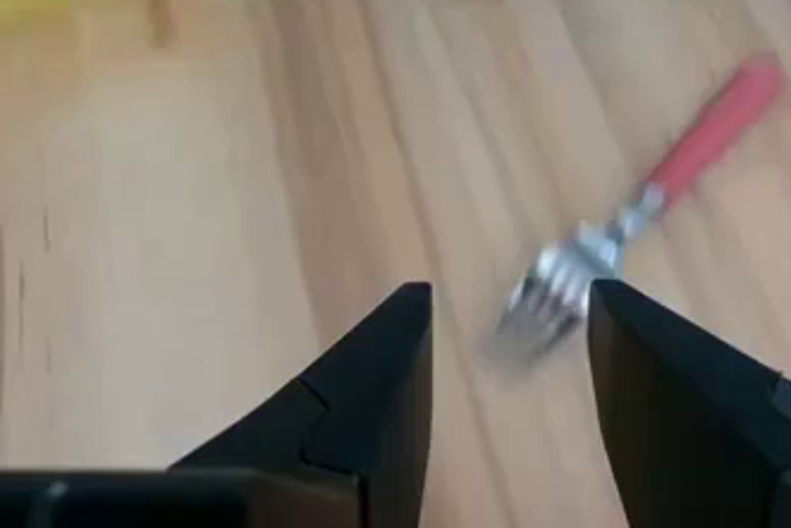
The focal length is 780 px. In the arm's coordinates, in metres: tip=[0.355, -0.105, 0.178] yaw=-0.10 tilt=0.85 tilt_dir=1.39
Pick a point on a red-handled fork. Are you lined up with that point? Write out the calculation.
Red-handled fork: at (646, 209)
Where the gripper would land if it went straight down: (430, 472)
Offset right in the image: about 0.085 m
Offset up in the image: about 0.099 m
Image right, in the arm's axes = (cos(yaw), sin(yaw)) = (cos(-0.10), sin(-0.10)) = (0.995, -0.100)
Image up, in the arm's axes = (-sin(yaw), cos(yaw)) = (0.100, 0.995)
Move = offset right * image right + offset up * image up = 0.085 * (0.995, -0.100) + 0.099 * (0.100, 0.995) = (0.094, 0.090) m
Goal = tip + move = (0.355, -0.105) + (0.094, 0.090) = (0.449, -0.015) m
Length of the move = sqrt(0.094^2 + 0.090^2) = 0.130 m
Lined up (within 0.02 m)? 0.130 >= 0.02, so no
